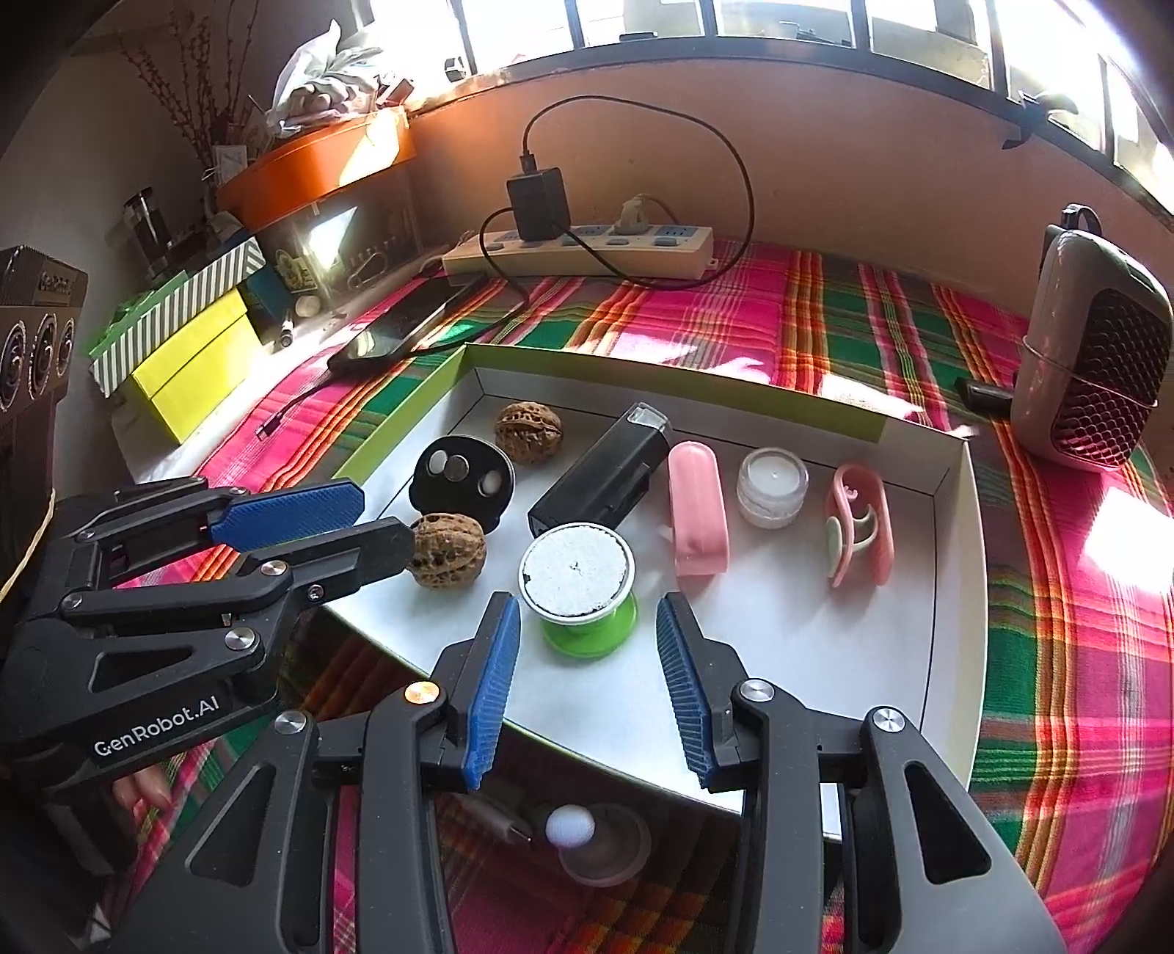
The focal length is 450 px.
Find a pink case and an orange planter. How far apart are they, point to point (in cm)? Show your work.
Pink case: pixel (695, 485), depth ≈ 15.1 cm
Orange planter: pixel (315, 164), depth ≈ 30.6 cm
Gap across the image ≈ 45.5 cm
Depth gap = 30.6 - 15.1 = 15.5 cm
Total distance = √(gap across the image² + depth gap²) = √(45.5² + 15.5²) = 48.1 cm
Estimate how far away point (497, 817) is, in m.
0.10
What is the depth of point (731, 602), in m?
0.15
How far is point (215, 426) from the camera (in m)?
0.32
